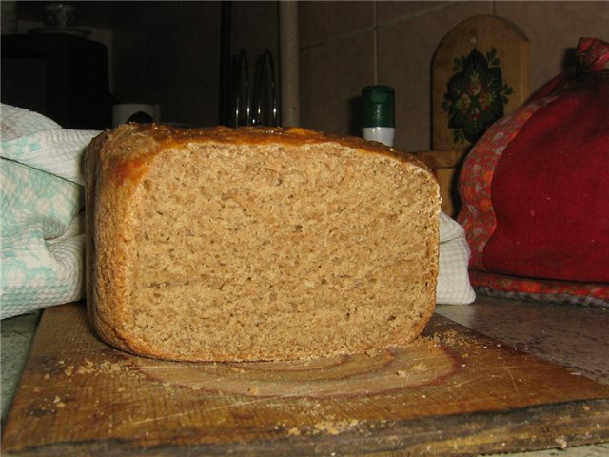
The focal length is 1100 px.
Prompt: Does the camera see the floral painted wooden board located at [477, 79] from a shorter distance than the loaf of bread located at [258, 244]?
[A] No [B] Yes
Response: A

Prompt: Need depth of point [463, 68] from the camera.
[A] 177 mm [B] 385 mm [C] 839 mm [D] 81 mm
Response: C

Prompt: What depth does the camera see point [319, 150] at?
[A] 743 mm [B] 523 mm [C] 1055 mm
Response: B

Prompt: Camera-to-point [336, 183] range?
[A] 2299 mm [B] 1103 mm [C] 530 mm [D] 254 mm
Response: C

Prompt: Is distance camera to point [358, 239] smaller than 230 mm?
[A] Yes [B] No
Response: B

